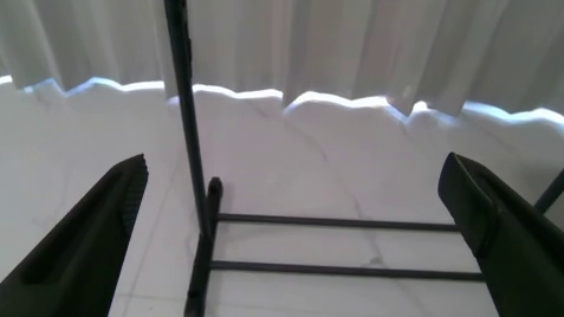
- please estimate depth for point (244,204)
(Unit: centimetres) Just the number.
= 102.8
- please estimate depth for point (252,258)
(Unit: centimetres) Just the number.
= 90.2
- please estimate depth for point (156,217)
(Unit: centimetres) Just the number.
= 97.6
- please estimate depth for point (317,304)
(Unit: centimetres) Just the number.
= 82.3
